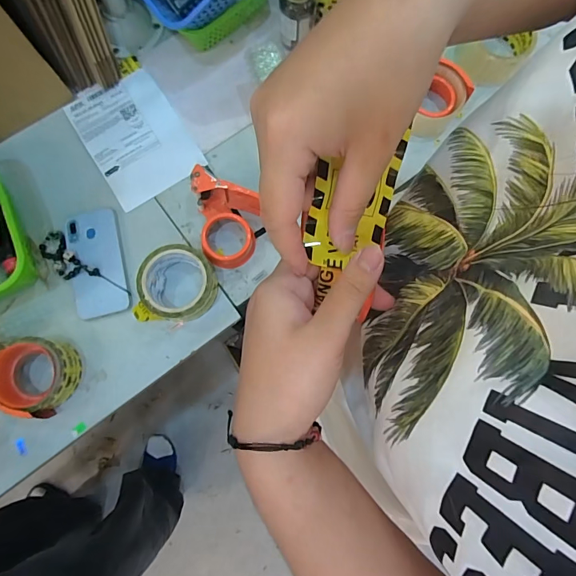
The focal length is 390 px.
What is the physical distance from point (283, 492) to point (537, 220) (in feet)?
0.617

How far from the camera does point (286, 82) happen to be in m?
0.170

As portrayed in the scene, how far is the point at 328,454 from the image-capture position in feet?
0.764

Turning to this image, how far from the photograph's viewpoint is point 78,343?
0.553 metres

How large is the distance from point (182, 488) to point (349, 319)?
1.176 meters

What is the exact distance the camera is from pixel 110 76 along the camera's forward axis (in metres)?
0.604

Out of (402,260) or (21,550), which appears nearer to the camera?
(402,260)

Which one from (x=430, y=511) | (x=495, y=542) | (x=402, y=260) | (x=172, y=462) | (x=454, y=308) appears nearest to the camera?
(x=495, y=542)

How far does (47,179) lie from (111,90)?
173 mm

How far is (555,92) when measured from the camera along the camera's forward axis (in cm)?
19.5

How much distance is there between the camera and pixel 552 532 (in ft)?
0.432

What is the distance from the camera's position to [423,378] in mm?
183

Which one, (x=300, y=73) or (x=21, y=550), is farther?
(x=21, y=550)

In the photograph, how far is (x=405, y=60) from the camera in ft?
0.540

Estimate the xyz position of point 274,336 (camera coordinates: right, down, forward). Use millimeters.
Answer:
(-8, 26, 209)

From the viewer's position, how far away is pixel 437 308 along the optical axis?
19.8 centimetres

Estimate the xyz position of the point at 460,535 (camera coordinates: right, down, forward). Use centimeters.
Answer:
(6.7, 9.6, 15.1)

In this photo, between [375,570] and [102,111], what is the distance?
68.0 centimetres

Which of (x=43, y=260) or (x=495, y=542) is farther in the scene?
(x=43, y=260)

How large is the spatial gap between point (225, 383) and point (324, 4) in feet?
3.374

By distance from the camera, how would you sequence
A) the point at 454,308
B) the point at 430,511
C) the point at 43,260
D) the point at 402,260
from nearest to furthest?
the point at 430,511 → the point at 454,308 → the point at 402,260 → the point at 43,260

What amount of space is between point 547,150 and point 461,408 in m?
0.135

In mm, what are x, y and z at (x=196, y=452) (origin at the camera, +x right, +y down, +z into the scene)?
(-283, 511, 1210)
